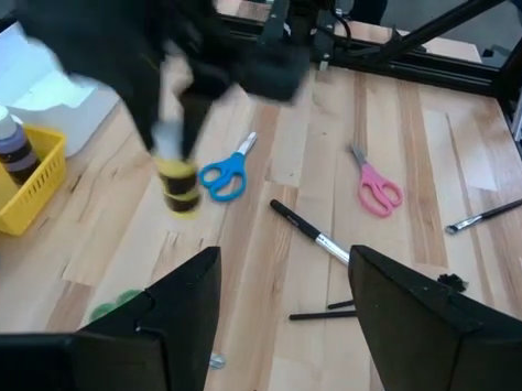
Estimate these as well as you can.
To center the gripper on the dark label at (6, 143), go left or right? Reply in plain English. My answer: left.
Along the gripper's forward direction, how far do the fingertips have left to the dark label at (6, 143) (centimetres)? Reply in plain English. 24.0 cm or so.
